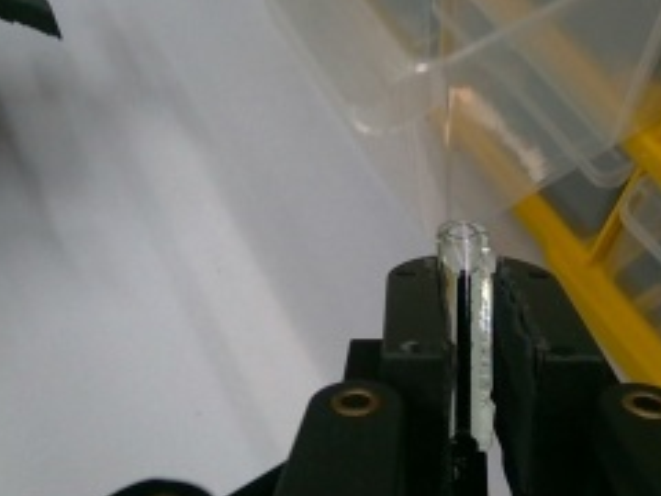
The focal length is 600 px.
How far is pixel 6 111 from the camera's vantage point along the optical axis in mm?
401

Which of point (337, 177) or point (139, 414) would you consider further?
point (337, 177)

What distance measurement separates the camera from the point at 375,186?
33.1 cm

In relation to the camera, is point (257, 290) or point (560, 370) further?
point (257, 290)

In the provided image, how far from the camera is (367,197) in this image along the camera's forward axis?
12.92 inches

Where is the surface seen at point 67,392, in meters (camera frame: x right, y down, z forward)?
(-0.127, 0.071, 0.309)

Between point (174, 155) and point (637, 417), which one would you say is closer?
point (637, 417)

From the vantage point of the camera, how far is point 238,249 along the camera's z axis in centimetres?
32.8

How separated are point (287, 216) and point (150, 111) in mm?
119

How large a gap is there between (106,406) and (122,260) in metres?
0.078

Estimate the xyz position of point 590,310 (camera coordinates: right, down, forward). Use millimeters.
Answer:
(119, 28, 260)

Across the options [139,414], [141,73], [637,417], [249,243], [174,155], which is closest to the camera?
[637,417]

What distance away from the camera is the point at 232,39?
0.398 meters

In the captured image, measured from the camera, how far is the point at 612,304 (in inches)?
9.96

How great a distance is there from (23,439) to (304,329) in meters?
0.142

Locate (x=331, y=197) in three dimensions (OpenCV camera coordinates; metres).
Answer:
(0.002, -0.028, 0.332)

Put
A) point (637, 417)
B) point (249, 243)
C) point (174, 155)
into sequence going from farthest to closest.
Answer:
point (174, 155), point (249, 243), point (637, 417)

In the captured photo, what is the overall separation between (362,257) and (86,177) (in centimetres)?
17.2

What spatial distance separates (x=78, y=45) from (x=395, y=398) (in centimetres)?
41.6

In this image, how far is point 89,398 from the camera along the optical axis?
0.305 meters

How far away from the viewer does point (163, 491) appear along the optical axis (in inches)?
2.35

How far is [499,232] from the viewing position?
0.304m

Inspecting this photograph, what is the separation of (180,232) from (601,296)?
8.67 inches
